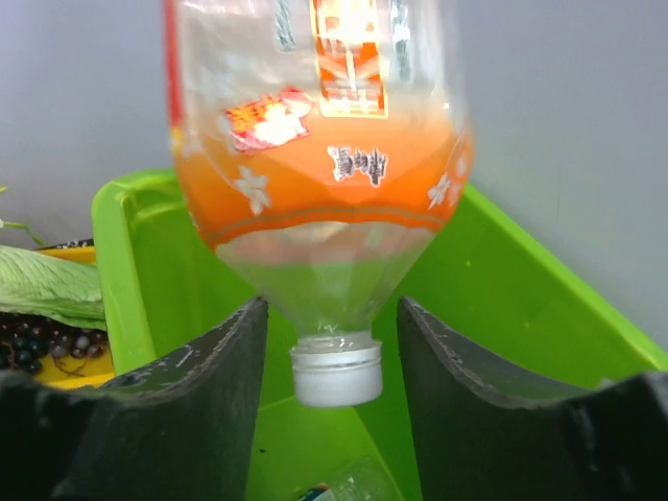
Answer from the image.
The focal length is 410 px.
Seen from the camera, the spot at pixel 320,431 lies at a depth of 55.0 cm.
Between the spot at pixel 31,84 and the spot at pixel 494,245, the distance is 60.9 cm.
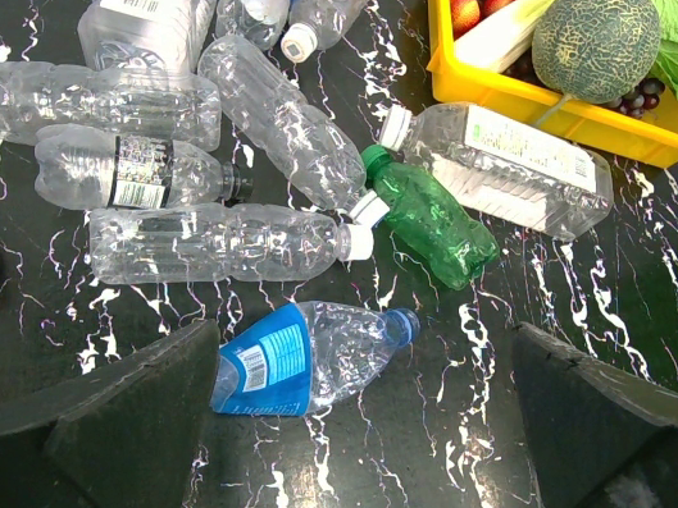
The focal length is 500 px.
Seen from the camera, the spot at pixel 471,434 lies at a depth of 41.0 cm.
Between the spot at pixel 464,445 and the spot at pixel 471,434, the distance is 1.2 cm.
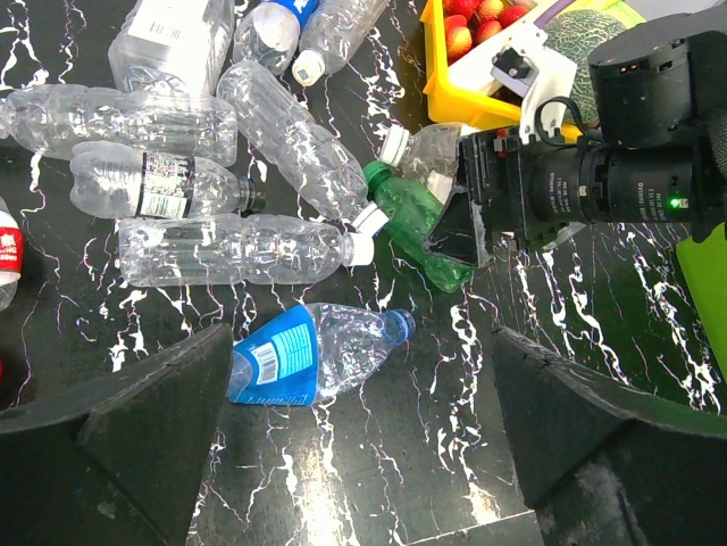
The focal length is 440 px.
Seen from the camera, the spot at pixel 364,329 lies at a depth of 37.3 cm.
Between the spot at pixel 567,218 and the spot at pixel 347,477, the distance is 26.8 cm.
